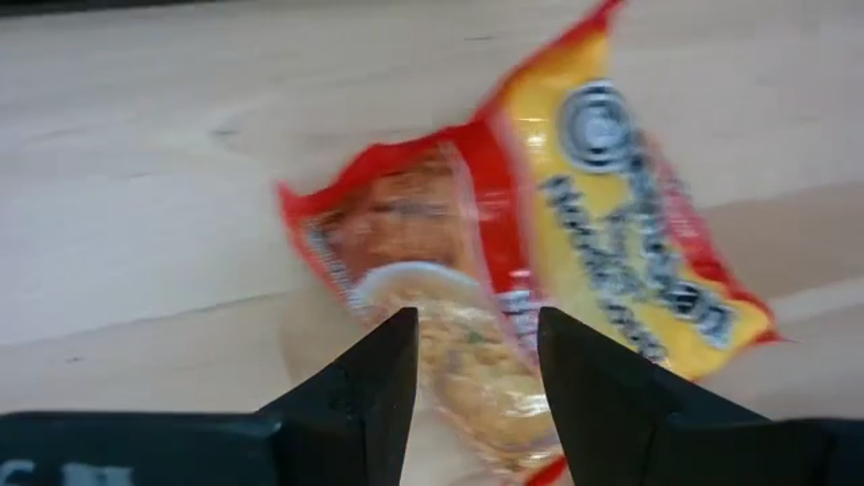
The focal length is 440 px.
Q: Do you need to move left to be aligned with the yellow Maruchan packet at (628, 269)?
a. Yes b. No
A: b
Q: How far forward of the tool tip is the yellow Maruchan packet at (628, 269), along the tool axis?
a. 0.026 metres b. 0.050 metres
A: a
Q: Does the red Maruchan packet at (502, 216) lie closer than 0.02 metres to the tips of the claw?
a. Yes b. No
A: b
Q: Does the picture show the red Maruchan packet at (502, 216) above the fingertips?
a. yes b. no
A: a
